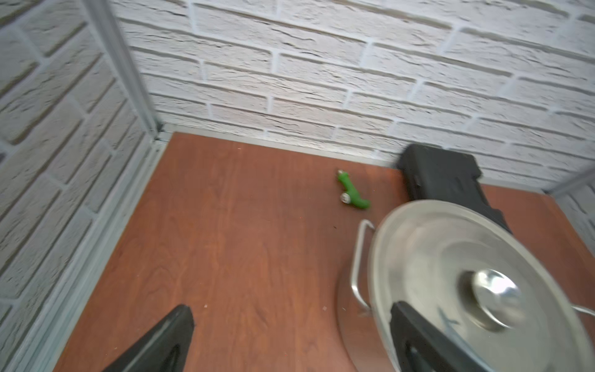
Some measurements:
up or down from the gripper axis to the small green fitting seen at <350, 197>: down
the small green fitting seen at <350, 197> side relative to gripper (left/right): right
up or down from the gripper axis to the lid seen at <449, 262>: down
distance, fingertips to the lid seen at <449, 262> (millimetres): 256
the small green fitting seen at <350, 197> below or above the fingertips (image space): above
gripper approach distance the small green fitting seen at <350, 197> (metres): 0.366
